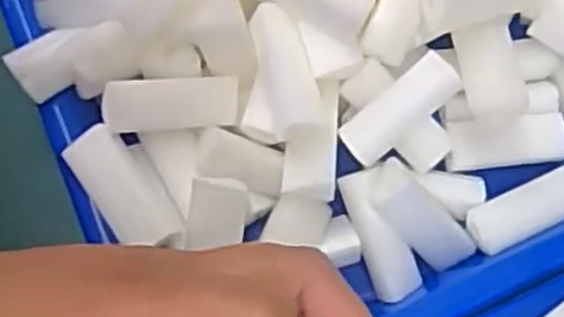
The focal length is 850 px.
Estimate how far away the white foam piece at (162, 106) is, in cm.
29.5
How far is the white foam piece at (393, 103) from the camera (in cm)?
30.3
